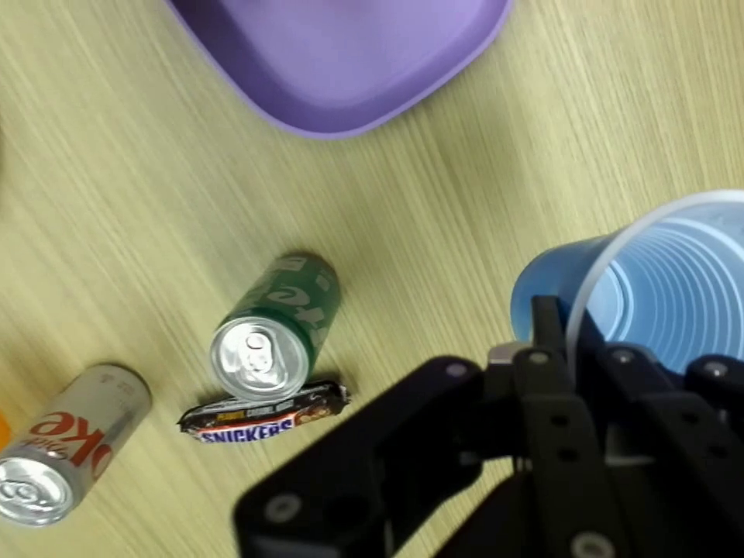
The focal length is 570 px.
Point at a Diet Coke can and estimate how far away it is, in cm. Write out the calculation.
Location: (38, 479)
Endpoints: (39, 417), (100, 475)
Size in the image = √((100 - 39)² + (475 - 417)²) = 84 px
Physical size ≈ 5.4 cm
Distance = focal length · physical size / size in the image = 570 · 5.4 / 84 = 36.6 cm
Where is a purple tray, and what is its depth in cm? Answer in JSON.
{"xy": [331, 63], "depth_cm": 34.9}
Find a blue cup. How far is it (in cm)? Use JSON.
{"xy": [727, 277], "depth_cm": 19.1}
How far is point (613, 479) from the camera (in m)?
0.092
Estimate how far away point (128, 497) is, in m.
0.481
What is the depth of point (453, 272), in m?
0.406
